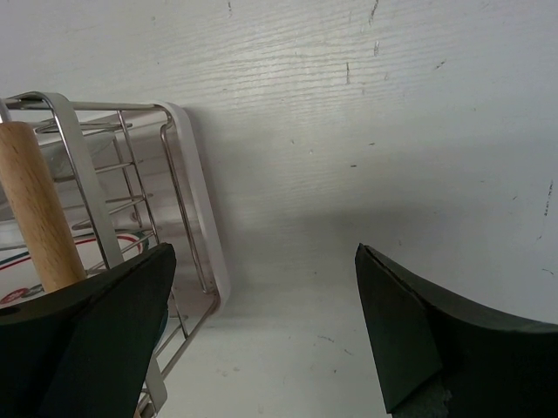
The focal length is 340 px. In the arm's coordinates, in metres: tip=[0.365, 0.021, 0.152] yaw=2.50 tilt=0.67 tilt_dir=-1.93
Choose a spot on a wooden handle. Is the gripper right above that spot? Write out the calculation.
Wooden handle: at (28, 185)
Going straight down, the gripper lands at: (308, 193)
Offset right in the image ≈ -0.075 m
Offset up in the image ≈ 0.033 m
Image right, in the arm's axes = (cos(yaw), sin(yaw)) = (cos(2.50), sin(2.50)) = (-0.801, 0.598)
Image up, in the arm's axes = (-sin(yaw), cos(yaw)) = (-0.598, -0.801)
Move = offset right * image right + offset up * image up = -0.075 * (-0.801, 0.598) + 0.033 * (-0.598, -0.801) = (0.040, -0.071) m
Goal = tip + move = (0.365, 0.021) + (0.040, -0.071) = (0.405, -0.050) m
Length of the move = sqrt(0.040^2 + (-0.071)^2) = 0.081 m
Lined up (within 0.02 m)? 0.081 >= 0.02, so no
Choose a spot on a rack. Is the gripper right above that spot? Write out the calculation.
Rack: at (120, 152)
Going straight down, the gripper lands at: (308, 193)
Offset right in the image ≈ -0.159 m
Offset up in the image ≈ 0.031 m
Image right, in the arm's axes = (cos(yaw), sin(yaw)) = (cos(2.50), sin(2.50)) = (-0.801, 0.598)
Image up, in the arm's axes = (-sin(yaw), cos(yaw)) = (-0.598, -0.801)
Move = offset right * image right + offset up * image up = -0.159 * (-0.801, 0.598) + 0.031 * (-0.598, -0.801) = (0.109, -0.120) m
Goal = tip + move = (0.365, 0.021) + (0.109, -0.120) = (0.474, -0.099) m
Length of the move = sqrt(0.109^2 + (-0.120)^2) = 0.162 m
Lined up (within 0.02 m)? 0.162 >= 0.02, so no
